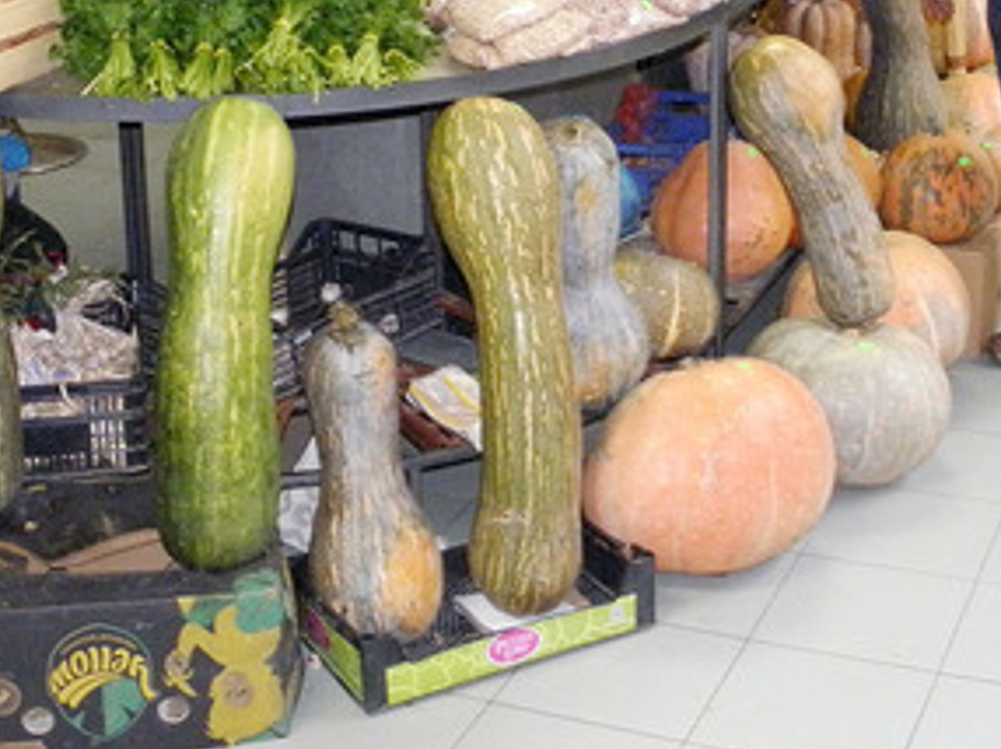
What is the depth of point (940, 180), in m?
5.477
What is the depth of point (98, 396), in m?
4.176
